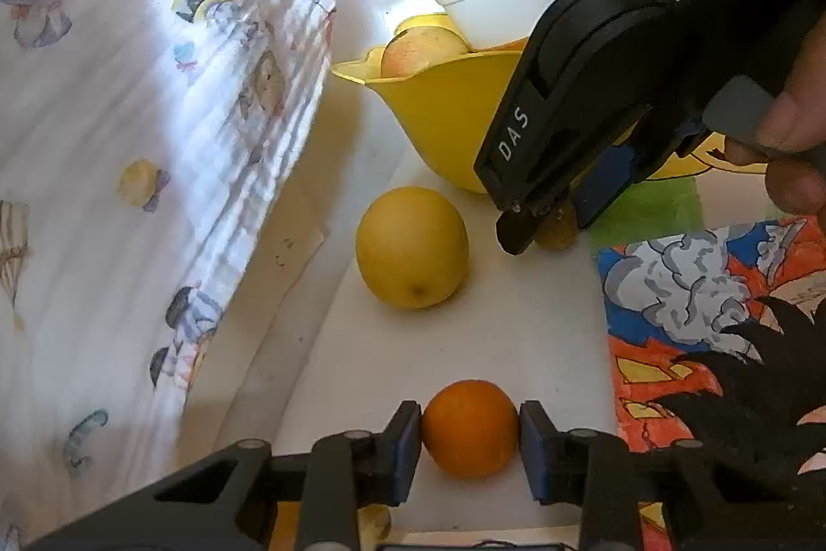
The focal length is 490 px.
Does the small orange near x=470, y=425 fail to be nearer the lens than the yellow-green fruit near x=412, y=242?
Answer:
no
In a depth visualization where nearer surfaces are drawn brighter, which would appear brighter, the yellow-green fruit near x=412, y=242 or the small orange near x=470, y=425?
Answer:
the small orange
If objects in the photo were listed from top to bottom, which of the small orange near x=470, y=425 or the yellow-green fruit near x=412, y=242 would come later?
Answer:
the small orange
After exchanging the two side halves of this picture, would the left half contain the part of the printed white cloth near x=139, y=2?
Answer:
no
